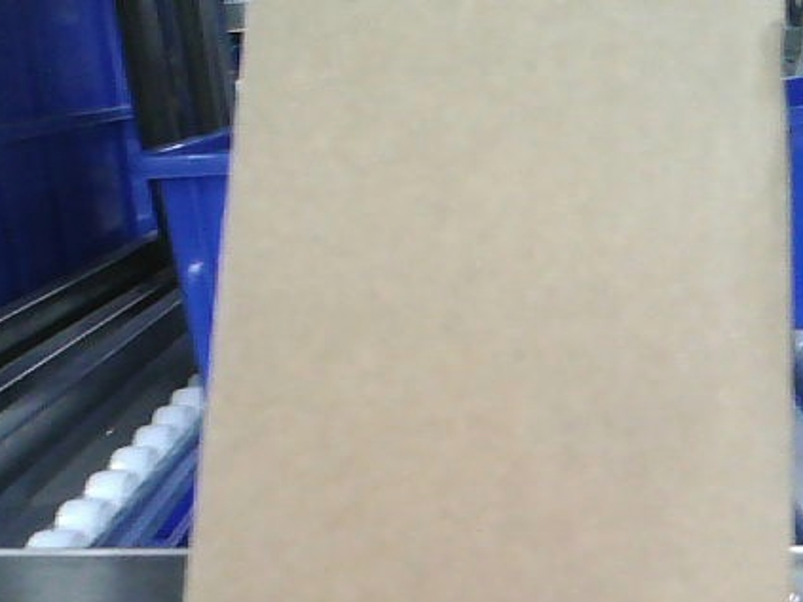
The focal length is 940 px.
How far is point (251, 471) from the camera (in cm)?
8.3
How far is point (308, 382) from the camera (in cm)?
8.3
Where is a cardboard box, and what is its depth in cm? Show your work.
Position in the image: (486, 458)
Edges: (204, 455), (790, 455)
Size in pixels = 790 - 204 = 586 px
Actual size ~ 5.1 cm
Distance from the camera = focal length * actual size / size in pixels = 940 * 5.1 / 586 = 8.2 cm
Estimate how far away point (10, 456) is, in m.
0.596
